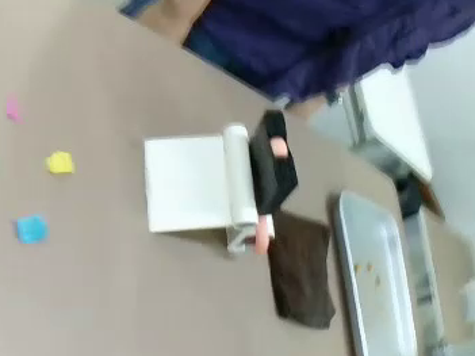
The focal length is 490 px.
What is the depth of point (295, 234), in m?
0.716
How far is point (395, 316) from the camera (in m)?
1.039
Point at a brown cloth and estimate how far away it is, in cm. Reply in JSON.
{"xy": [298, 249], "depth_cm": 71.1}
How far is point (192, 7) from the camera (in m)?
0.632
